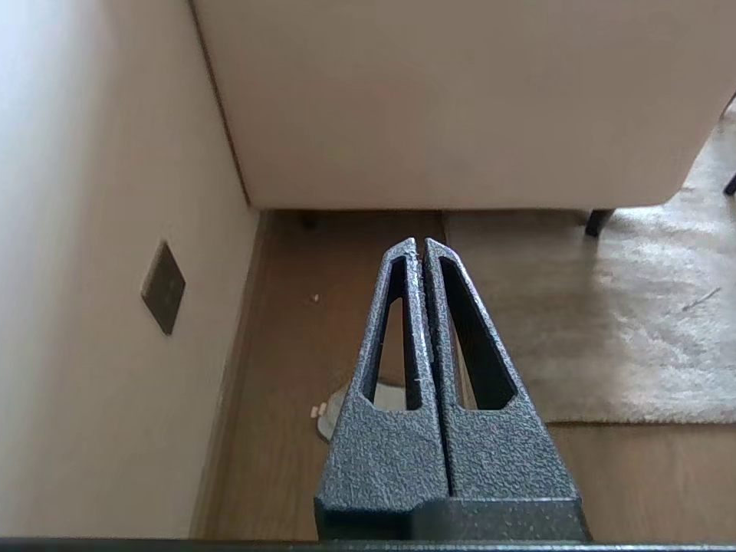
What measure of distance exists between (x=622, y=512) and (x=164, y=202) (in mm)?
801

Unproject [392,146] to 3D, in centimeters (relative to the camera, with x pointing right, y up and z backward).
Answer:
(4.1, 22.4, -87.1)

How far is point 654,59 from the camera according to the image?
0.745 metres

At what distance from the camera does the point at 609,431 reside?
0.846 m

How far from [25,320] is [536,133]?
76.9 cm

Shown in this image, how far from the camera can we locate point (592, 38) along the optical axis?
2.368ft

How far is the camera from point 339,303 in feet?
3.365

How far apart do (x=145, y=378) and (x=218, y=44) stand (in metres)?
0.486

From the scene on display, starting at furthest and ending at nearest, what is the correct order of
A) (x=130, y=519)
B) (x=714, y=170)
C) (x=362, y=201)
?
1. (x=714, y=170)
2. (x=362, y=201)
3. (x=130, y=519)

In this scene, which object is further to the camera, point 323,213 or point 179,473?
point 323,213

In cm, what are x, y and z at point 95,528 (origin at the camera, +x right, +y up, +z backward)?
(-25.0, -23.2, -45.7)

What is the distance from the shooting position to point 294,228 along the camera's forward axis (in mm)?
1163

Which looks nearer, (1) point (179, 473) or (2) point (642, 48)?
(1) point (179, 473)

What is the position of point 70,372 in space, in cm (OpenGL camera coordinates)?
(-24.9, -8.1, -41.9)

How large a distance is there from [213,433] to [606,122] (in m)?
0.811

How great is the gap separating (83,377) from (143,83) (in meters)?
0.321

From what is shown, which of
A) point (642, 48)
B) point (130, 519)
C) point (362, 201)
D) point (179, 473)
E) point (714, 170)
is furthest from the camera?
point (714, 170)

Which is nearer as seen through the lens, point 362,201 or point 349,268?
point 362,201

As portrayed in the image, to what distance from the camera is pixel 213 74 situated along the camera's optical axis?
78.5 centimetres

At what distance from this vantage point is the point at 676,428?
0.845 meters

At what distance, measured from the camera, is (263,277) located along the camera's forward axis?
41.46 inches

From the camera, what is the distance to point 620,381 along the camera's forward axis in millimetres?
893

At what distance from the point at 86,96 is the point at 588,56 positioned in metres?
0.668
